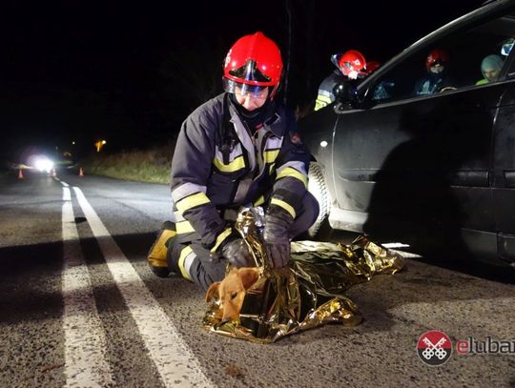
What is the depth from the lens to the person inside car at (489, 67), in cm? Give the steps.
Edges: (494, 54), (486, 83)
Actual size across the view ≈ 22.3 cm
Size in the image = √((494 - 486)² + (83 - 54)²) = 30 px
Focal length ≈ 440 px
Distance = focal length · actual size / size in the image = 440 · 22.3 / 30 = 327.1 cm
